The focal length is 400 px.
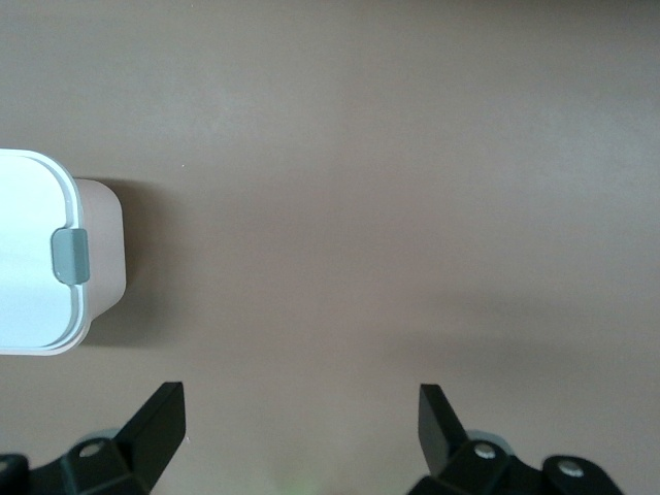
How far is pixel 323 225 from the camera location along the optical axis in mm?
574

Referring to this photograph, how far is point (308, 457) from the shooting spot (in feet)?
2.129

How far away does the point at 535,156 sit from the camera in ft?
1.782

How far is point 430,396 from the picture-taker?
139 millimetres

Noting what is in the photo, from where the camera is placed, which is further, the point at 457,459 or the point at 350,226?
the point at 350,226

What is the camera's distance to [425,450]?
5.62 inches

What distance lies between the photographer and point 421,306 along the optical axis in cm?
59.0

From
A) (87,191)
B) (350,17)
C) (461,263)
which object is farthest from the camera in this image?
(461,263)

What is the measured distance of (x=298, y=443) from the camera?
0.644m

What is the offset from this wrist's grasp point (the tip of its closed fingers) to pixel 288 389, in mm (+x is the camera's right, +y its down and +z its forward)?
(-59, 161, 462)

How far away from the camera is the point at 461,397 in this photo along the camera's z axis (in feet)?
2.023

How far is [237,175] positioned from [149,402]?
0.462 metres

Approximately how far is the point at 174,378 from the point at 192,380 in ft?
0.092

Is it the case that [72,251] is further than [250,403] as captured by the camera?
No

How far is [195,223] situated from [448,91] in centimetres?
39.7

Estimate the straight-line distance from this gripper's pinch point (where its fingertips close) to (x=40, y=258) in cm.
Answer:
40.9

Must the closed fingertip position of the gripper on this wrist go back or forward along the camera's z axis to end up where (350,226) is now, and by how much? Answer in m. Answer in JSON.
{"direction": "forward", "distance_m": 0.409}

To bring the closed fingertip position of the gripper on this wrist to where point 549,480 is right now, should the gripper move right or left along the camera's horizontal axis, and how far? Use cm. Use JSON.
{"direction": "right", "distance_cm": 6.3}

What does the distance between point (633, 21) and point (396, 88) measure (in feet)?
1.023

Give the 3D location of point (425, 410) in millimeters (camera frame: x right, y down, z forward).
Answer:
(33, 57, 140)

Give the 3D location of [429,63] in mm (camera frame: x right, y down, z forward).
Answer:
(129, -246, 527)

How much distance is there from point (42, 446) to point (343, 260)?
600mm

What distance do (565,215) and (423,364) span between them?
0.976 feet

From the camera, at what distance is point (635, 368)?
59.6 centimetres

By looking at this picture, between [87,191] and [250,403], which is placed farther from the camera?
[250,403]

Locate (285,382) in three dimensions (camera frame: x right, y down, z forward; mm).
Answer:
(-74, 208, 623)

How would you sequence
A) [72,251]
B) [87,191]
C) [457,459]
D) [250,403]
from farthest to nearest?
[250,403] → [87,191] → [72,251] → [457,459]
